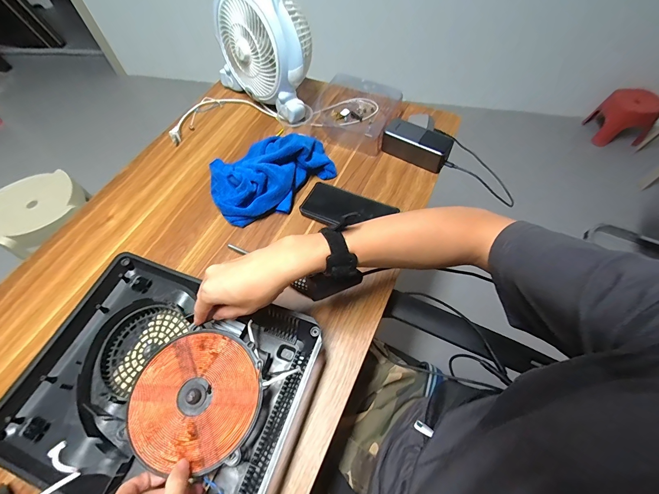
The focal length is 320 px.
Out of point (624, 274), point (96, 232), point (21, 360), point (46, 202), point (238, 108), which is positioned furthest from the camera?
point (46, 202)

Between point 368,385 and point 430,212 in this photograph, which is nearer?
point 430,212

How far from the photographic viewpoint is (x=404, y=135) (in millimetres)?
611

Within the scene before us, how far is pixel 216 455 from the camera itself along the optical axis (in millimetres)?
350

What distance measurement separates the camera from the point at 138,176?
2.153ft

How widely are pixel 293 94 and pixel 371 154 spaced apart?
8.41 inches

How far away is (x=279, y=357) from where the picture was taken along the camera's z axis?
437 mm

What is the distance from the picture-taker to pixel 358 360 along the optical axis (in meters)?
0.449

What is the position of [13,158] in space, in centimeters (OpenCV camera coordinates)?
(-199.9, -55.8, 200.1)

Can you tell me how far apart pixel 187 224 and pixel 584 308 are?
23.02 inches

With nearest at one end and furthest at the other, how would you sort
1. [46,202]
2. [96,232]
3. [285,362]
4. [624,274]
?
1. [624,274]
2. [285,362]
3. [96,232]
4. [46,202]

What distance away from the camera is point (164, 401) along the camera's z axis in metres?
0.379

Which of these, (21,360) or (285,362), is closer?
(285,362)

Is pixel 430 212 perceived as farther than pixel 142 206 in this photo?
No

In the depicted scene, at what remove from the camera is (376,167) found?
2.118 ft

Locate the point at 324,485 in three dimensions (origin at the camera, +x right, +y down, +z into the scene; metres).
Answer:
(-0.008, 0.369, 0.489)

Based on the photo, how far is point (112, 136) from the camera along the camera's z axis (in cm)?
213.5

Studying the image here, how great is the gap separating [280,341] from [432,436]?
0.263m

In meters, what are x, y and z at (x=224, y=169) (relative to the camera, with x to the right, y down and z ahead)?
(-0.199, -0.147, 0.603)

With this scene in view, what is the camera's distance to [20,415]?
0.392 m

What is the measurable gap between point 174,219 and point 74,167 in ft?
6.849

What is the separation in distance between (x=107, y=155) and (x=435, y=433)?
2518 millimetres

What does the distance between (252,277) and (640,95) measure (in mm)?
2024
